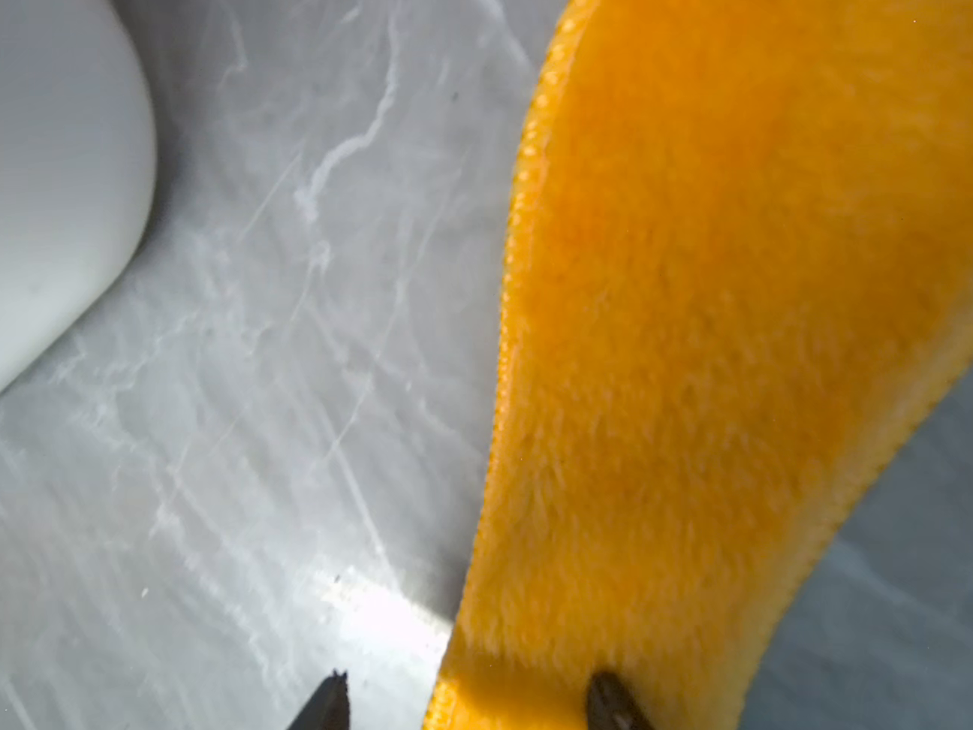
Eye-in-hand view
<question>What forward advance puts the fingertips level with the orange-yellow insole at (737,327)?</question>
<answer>0.8 in</answer>
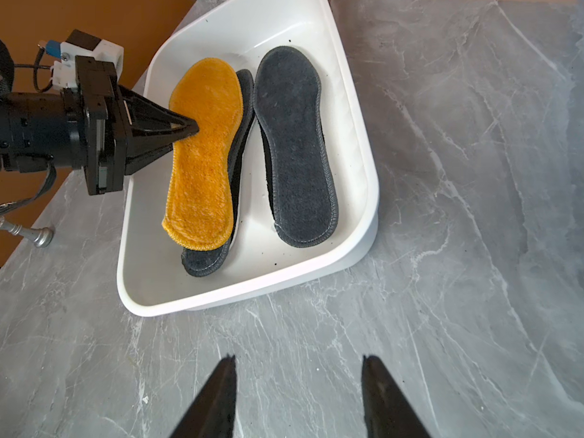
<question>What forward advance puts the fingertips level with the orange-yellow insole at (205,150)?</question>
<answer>9.7 in</answer>
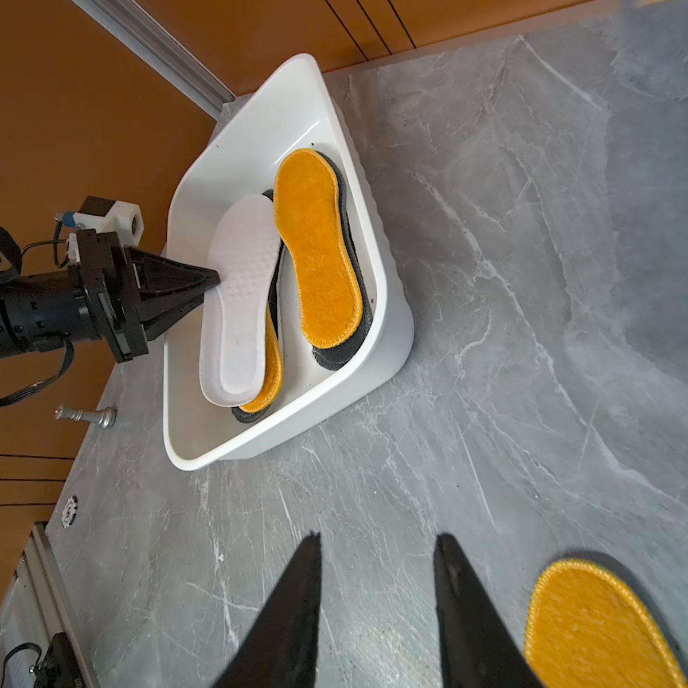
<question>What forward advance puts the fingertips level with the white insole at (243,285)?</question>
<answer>12.1 in</answer>
